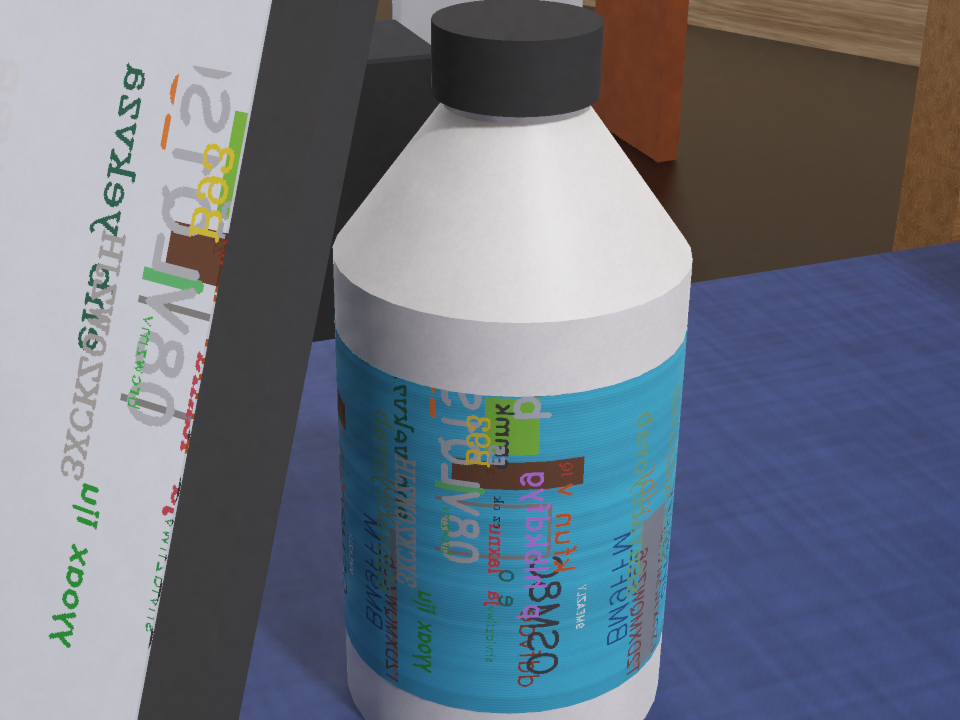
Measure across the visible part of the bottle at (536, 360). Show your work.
Actual span ≈ 6.4 cm
Endpoints: (336, 360), (684, 360)
Span in the image = 684 - 336 = 348 px
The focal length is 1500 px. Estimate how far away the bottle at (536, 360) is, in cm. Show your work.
Distance = focal length · actual span / span in the image = 1500 · 6.4 / 348 = 27.6 cm
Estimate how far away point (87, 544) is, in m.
0.183
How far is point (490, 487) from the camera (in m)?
0.263
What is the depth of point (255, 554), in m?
0.178
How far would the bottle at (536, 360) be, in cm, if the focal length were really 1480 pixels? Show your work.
Distance = focal length · actual span / span in the image = 1480 · 6.4 / 348 = 27.2 cm
